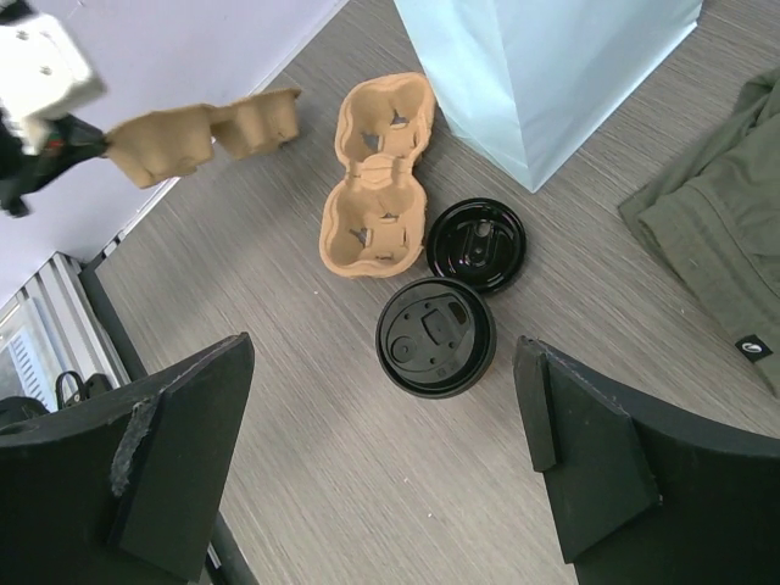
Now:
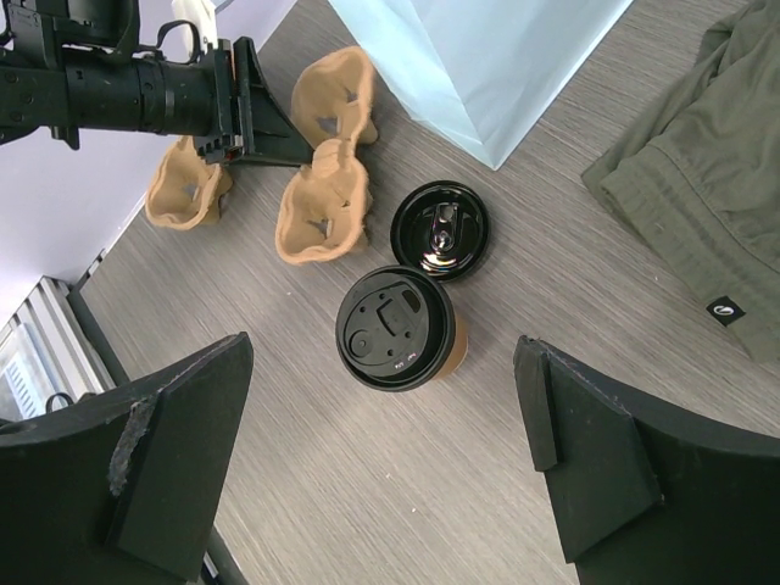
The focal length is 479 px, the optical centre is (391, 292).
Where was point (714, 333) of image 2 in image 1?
[735, 368]
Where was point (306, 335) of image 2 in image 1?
[331, 335]
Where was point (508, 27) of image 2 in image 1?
[572, 62]
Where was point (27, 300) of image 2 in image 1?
[37, 274]
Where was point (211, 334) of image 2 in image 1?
[232, 326]
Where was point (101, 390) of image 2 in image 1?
[111, 374]
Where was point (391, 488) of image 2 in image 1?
[408, 492]
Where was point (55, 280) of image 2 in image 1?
[68, 257]
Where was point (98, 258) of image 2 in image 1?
[115, 239]
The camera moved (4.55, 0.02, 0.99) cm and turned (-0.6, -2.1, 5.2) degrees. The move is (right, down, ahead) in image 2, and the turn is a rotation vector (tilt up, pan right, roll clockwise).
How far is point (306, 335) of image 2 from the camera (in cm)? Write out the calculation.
Same point in image 1: (331, 335)
Lens distortion: small
Corrected for the turn = (331, 335) rotated by (0.6, 2.1, -5.2) degrees = (353, 334)
Parallax in x = 353 - 306 = 47 px
Pixels from centre = 353 - 391 = -38 px
Depth = (focal length * move right - pixels from centre * move ahead) / parallax = (479 * 4.55 - (-38) * 0.99) / 47 = (2179.45 - (-37.62)) / 47 = 2217.07 / 47 = 47.2 cm
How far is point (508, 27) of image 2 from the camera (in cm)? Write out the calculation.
Same point in image 1: (572, 62)
Lens distortion: small
Corrected for the turn = (572, 62) rotated by (0.6, 2.1, -5.2) degrees = (571, 36)
Parallax in x = 571 - 508 = 63 px
Pixels from centre = 571 - 391 = 180 px
Depth = (focal length * move right - pixels from centre * move ahead) / parallax = (479 * 4.55 - 180 * 0.99) / 63 = (2179.45 - 178.2) / 63 = 2001.25 / 63 = 31.8 cm
